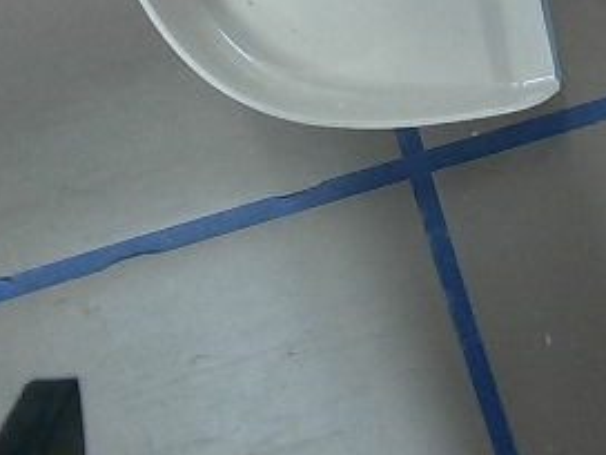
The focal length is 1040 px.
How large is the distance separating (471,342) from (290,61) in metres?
0.147

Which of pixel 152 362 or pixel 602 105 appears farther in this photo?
pixel 152 362

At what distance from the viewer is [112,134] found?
0.459 metres

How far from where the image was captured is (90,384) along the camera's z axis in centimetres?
47.8

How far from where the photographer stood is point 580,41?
0.443 meters

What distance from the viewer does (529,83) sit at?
44.6 centimetres

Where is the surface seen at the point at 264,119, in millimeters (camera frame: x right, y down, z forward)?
(-17, -47, 455)

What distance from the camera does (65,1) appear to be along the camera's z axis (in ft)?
1.480

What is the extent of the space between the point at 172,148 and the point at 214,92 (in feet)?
0.102

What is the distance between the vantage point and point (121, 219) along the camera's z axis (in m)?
0.466

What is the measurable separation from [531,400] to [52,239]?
0.224 m

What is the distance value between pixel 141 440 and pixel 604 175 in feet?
0.779

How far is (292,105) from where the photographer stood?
423mm

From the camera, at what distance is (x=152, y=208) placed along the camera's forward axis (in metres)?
0.464

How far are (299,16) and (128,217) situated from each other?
0.117 metres

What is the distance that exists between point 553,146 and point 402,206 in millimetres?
71

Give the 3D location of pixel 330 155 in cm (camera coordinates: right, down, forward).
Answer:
(1.2, -3.2, 45.6)

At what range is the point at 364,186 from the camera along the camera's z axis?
0.458 meters

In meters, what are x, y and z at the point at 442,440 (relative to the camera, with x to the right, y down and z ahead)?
(0.062, 0.094, 0.475)

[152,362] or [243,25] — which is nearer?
[243,25]
